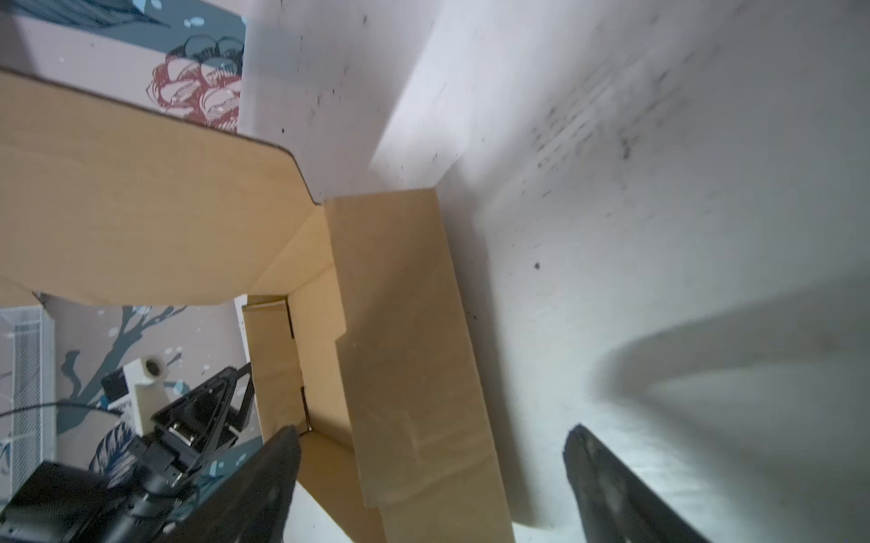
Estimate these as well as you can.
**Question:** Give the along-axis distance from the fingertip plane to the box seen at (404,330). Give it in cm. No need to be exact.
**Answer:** approximately 3 cm

